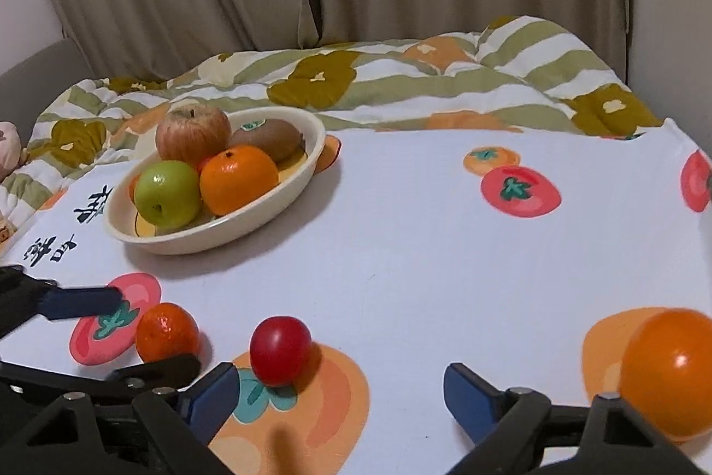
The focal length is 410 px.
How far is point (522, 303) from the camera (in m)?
0.20
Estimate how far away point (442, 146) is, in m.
0.33
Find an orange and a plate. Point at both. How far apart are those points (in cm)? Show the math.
Orange: at (239, 174), depth: about 27.1 cm
Plate: at (209, 231), depth: about 25.2 cm
Offset in the image plane: about 4.4 cm
Depth offset = 27.1 - 25.2 = 1.9 cm
Distance = sqrt(offset in the image plane^2 + depth offset^2) = sqrt(4.4^2 + 1.9^2) = 4.8 cm
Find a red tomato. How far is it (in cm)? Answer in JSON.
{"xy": [518, 192], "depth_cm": 26.7}
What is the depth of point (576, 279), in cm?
20.5
